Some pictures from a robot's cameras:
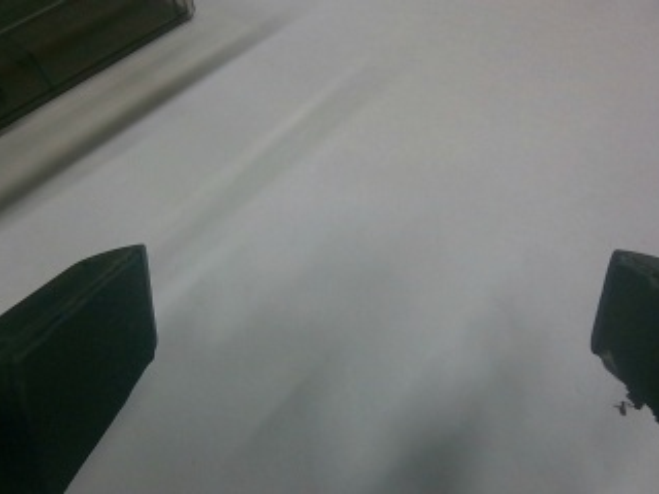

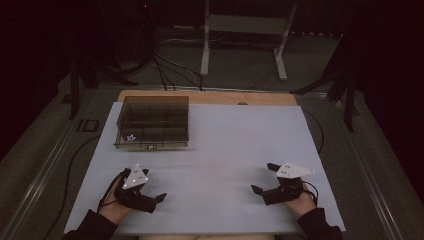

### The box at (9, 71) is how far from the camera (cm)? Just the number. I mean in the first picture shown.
18.3

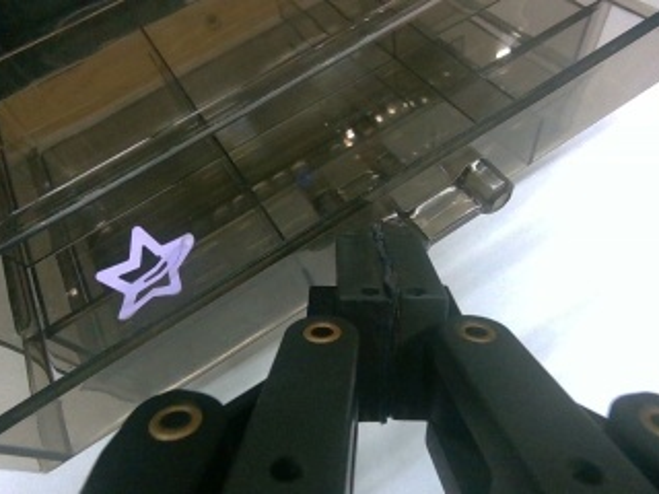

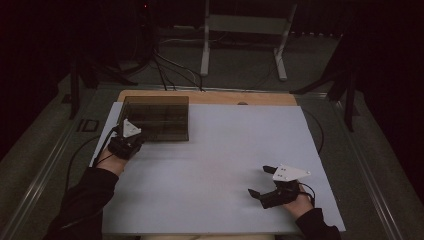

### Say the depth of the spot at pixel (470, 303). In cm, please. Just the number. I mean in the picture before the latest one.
18.5

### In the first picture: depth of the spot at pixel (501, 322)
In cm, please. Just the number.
14.2

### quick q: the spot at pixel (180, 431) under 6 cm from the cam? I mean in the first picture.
no

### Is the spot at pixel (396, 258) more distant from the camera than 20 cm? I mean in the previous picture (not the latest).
no

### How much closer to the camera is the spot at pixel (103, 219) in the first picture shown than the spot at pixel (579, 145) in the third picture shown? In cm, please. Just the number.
4.5

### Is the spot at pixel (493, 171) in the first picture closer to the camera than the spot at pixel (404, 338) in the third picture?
no

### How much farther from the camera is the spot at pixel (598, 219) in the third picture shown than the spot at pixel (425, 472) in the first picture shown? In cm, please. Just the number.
7.3

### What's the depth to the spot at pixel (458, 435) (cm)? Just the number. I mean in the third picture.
6.5

